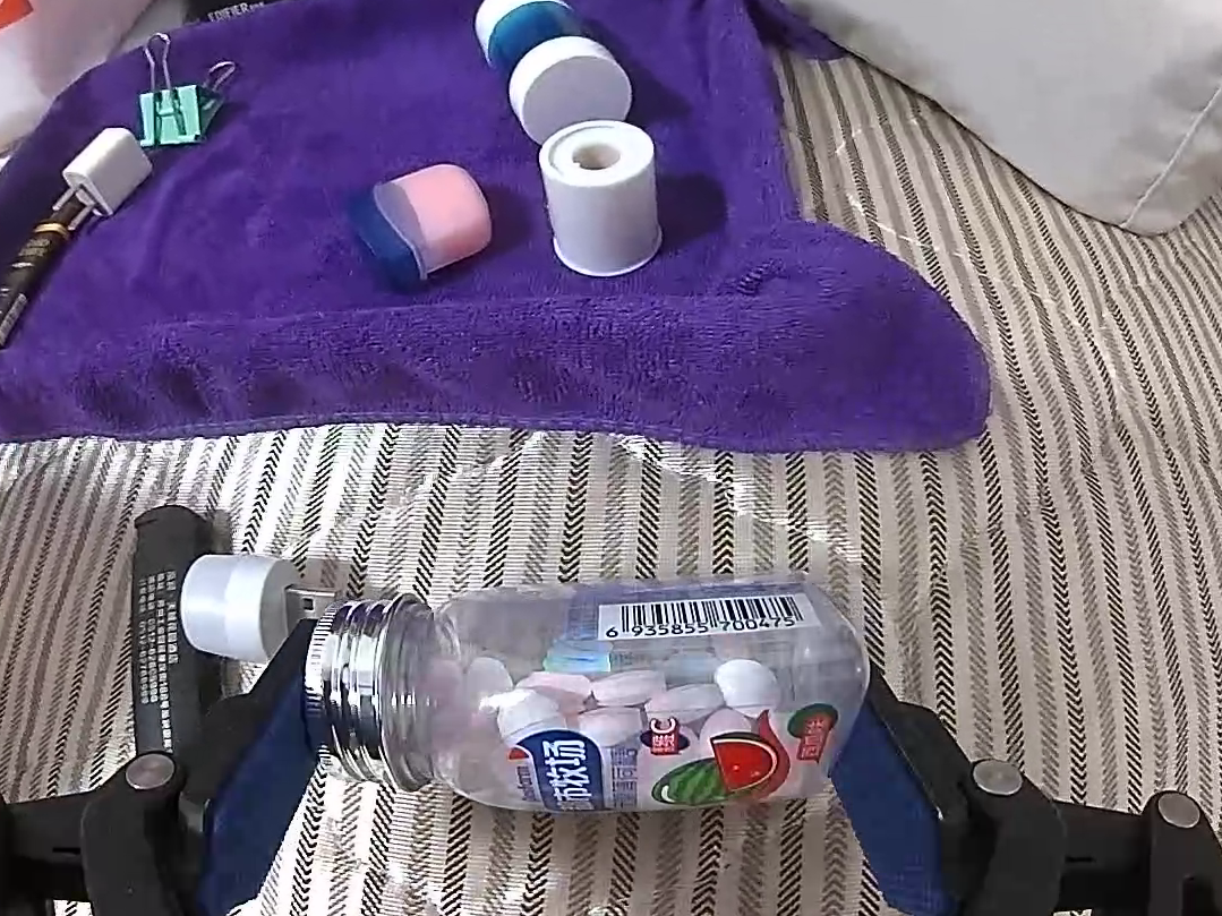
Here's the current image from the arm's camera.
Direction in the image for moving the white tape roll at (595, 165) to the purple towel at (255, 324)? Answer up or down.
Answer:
Down.
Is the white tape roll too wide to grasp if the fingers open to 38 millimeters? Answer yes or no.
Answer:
No.
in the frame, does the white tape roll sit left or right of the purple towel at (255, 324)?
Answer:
Right.
